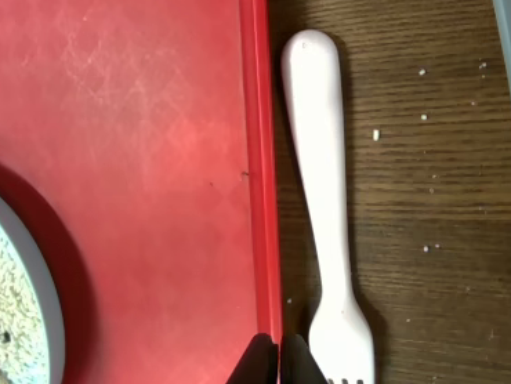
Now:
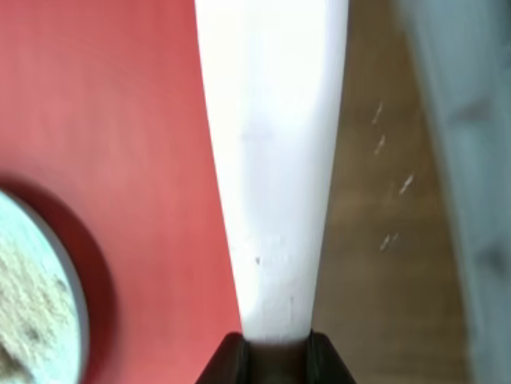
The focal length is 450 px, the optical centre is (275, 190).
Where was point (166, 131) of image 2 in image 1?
[143, 100]
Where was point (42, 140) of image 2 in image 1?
[2, 111]
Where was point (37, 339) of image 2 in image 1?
[11, 342]
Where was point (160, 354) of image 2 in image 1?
[147, 363]
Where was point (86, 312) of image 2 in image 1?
[61, 314]
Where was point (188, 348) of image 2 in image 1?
[178, 359]
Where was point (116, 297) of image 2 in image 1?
[95, 297]
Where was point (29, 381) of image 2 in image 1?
out of view
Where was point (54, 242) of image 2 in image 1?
[19, 234]
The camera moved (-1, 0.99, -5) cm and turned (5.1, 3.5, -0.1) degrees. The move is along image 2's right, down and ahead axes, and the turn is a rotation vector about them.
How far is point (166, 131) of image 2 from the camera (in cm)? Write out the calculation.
Match in image 1: (143, 100)
Lens distortion: small
Corrected for the turn = (143, 100) rotated by (-5.1, -3.5, 0.1) degrees = (115, 139)
Disparity in x = 115 - 166 = -51 px
Pixels from centre = 115 - 275 = -160 px
Depth = (focal length * move right - pixels from centre * move ahead) / disparity = (450 * (-1) - (-160) * (-5)) / (-51) = (-450 - 800) / (-51) = -1250 / (-51) = 24.5 cm
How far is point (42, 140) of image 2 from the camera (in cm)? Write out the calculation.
Match in image 1: (2, 111)
Lens distortion: small
Corrected for the turn = (2, 111) rotated by (-5.1, -3.5, 0.1) degrees = (-33, 149)
Disparity in x = -33 - 42 = -75 px
Pixels from centre = -33 - 275 = -308 px
Depth = (focal length * move right - pixels from centre * move ahead) / disparity = (450 * (-1) - (-308) * (-5)) / (-75) = (-450 - 1540) / (-75) = -1990 / (-75) = 26.5 cm
